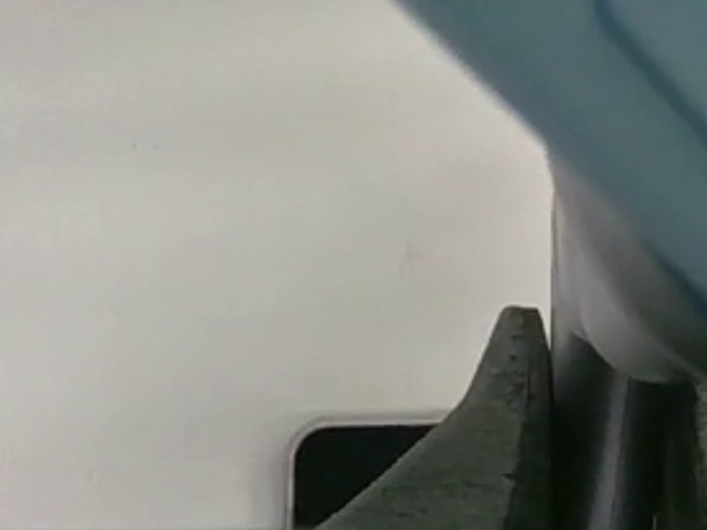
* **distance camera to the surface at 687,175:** 6.0 cm
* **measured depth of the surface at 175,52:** 41.0 cm
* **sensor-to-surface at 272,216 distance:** 39.6 cm
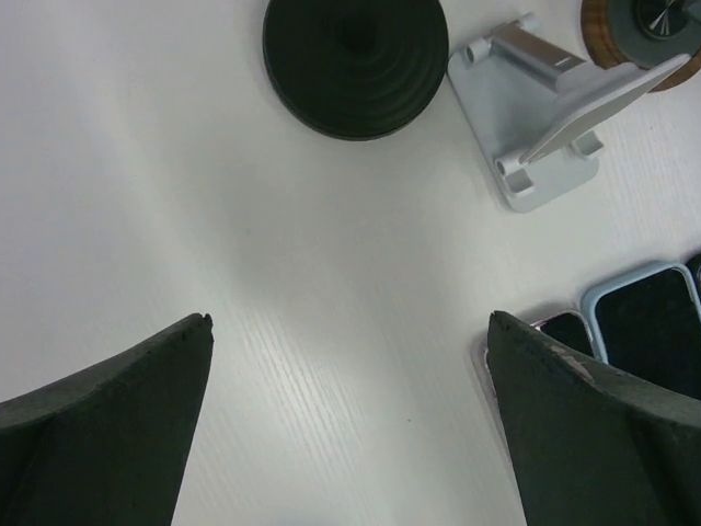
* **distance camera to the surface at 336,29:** 26.9 cm
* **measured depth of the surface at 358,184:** 29.8 cm
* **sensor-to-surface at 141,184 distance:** 28.6 cm
